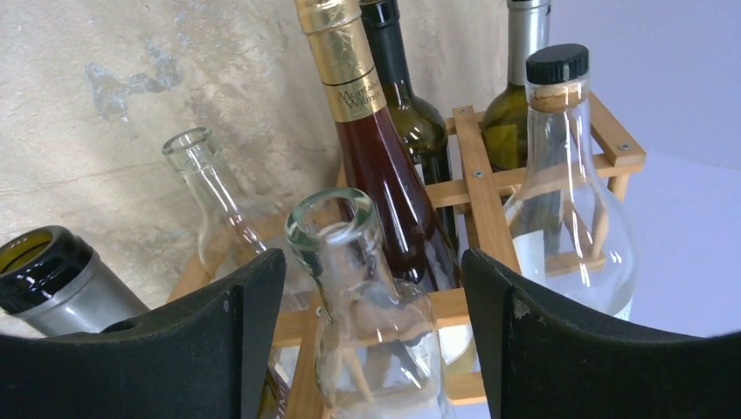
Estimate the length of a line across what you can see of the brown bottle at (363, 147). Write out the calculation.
Physical span: about 3.4 cm
Edges: (342, 156), (398, 135)
Apparent span = sqrt((398 - 342)^2 + (156 - 135)^2) = 60 px
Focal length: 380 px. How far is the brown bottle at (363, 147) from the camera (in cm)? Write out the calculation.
Distance = focal length * physical span / apparent span = 380 * 3.4 / 60 = 21.5 cm
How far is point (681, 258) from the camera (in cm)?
44.0
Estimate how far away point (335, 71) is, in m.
0.185
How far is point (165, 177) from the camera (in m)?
0.281
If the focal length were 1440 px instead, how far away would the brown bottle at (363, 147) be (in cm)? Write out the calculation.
Distance = focal length * physical span / apparent span = 1440 * 3.4 / 60 = 81.6 cm
